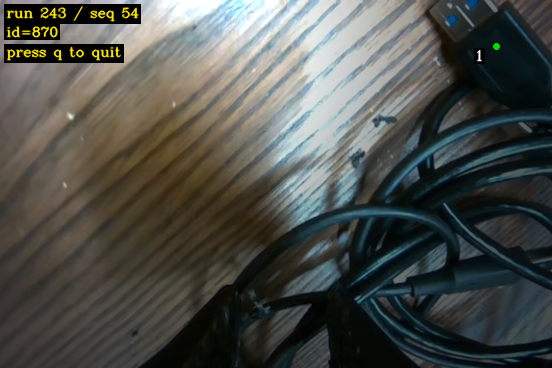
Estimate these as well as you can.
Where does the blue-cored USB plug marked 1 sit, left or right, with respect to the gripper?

right

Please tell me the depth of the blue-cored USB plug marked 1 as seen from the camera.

9.1 centimeters

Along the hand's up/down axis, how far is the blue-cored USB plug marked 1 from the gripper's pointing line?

up: 6.6 centimeters

